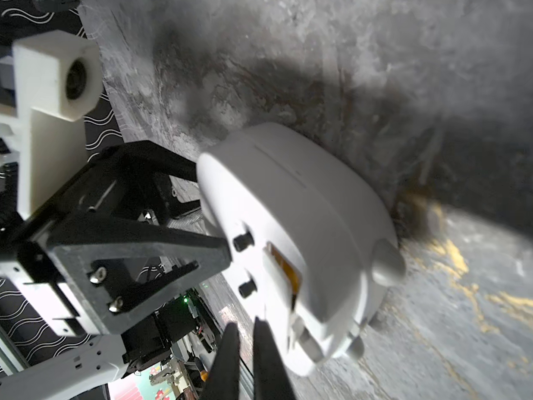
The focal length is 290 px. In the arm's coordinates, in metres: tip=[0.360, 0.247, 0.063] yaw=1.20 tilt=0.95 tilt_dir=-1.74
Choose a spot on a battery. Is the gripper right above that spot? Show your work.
Battery: pixel (285, 271)
Where the gripper would land: (286, 312)
Error right in the image ≈ -0.005 m
Error up in the image ≈ 0.014 m
Image right, in the arm's axes = (cos(yaw), sin(yaw)) = (cos(1.20), sin(1.20)) = (0.362, 0.932)
Image up, in the arm's axes = (-sin(yaw), cos(yaw)) = (-0.932, 0.362)
Move = error right * image right + error up * image up = -0.005 * (0.362, 0.932) + 0.014 * (-0.932, 0.362) = (-0.015, 0.000) m
New position = tip + move = (0.360, 0.247) + (-0.015, 0.000) = (0.345, 0.247) m
Length of the move = sqrt((-0.015)^2 + 0.000^2) = 0.015 m
Lined up (within 0.02 m)? 0.015 < 0.02, so yes
